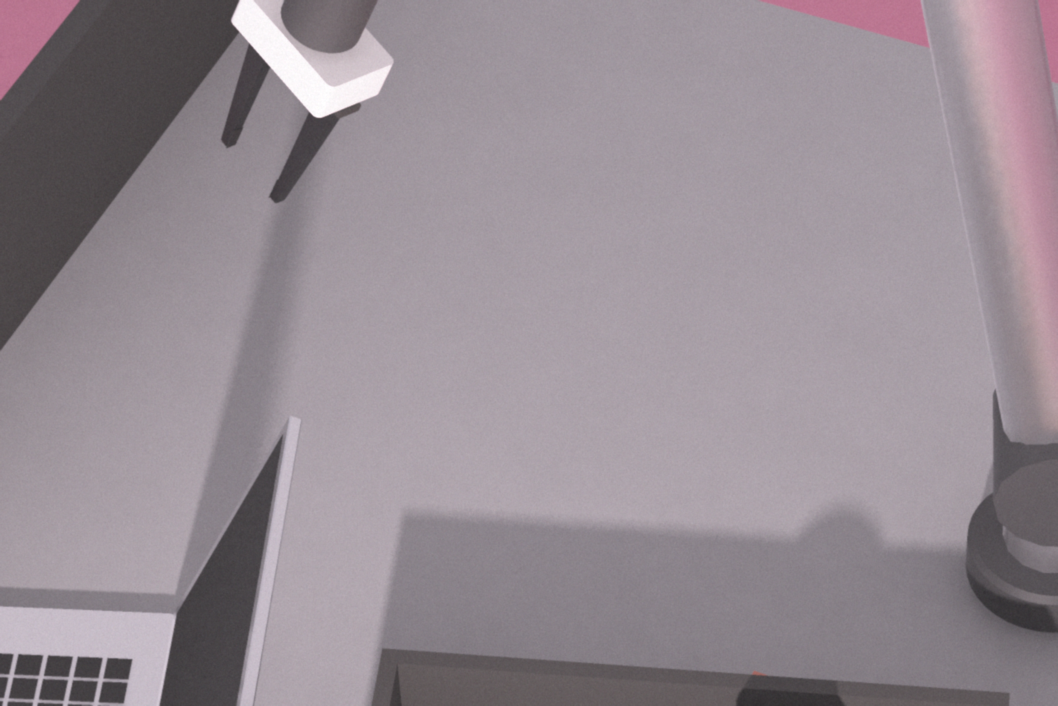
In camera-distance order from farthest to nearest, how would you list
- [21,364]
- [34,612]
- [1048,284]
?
[21,364] > [34,612] > [1048,284]

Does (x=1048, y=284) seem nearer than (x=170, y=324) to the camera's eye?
Yes

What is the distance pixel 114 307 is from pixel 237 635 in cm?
48.5

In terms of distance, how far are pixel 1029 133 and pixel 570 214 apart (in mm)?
607

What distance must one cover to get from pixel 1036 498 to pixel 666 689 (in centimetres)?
25.5

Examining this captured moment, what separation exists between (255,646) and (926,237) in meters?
0.694

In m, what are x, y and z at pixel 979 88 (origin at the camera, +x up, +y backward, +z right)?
(0.146, -2.246, 0.250)

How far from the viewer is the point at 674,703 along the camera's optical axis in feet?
8.049

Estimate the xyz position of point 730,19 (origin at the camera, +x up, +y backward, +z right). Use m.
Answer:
(0.243, -2.959, 0.147)

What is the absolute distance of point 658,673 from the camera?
2445 mm

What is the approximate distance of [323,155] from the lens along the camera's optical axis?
287.8cm

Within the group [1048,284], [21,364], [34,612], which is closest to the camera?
[1048,284]

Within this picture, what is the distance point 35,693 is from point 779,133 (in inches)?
27.43

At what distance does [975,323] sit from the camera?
2740 millimetres

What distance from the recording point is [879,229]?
9.203 ft

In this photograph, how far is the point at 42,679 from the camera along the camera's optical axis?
8.351ft

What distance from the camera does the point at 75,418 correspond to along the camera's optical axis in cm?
271.4

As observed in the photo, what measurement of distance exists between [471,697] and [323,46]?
0.440 m

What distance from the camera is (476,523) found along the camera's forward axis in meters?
2.635

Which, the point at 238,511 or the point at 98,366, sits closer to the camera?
the point at 238,511

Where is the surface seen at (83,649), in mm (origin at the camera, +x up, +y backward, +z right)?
(-187, -2561, -282)

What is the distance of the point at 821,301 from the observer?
2760 millimetres
